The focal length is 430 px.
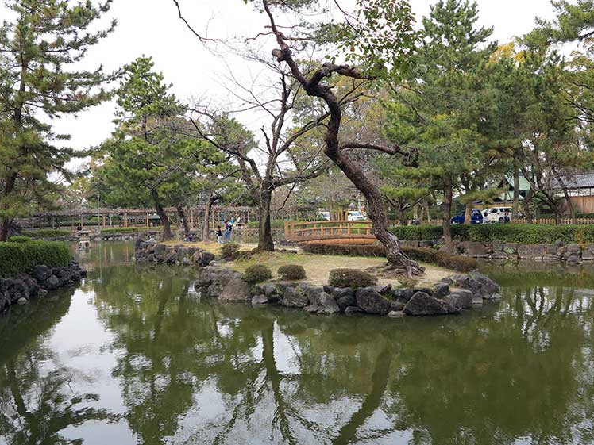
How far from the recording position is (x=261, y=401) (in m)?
5.07

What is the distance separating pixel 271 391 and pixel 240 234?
70.8ft

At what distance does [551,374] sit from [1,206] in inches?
584

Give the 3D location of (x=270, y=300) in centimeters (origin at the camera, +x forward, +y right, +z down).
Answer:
(1070, -66, 192)

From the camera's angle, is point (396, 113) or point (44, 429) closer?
point (44, 429)

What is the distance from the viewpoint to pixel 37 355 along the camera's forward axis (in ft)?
23.2

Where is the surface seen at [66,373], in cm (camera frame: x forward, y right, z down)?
(614, -329, 215)

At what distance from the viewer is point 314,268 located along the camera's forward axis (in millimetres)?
11989

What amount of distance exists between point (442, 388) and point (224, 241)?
1821 cm

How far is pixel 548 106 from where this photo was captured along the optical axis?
18422mm

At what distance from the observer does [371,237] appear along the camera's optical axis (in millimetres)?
17486

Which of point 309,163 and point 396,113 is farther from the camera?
point 396,113

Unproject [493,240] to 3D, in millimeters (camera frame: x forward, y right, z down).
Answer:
(20457, 9154, 853)

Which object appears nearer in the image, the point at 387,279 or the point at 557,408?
the point at 557,408

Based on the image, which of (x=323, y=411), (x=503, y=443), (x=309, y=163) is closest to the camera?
(x=503, y=443)

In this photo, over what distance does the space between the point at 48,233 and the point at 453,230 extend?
3609cm

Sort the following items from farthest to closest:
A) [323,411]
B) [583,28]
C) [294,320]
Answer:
[583,28] → [294,320] → [323,411]

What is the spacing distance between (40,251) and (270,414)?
1200cm

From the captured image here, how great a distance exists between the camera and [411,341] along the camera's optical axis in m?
7.22

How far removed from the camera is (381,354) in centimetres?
665

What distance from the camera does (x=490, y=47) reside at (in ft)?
72.1

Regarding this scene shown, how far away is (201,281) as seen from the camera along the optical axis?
13.3m

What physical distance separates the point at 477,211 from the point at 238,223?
17.0 metres
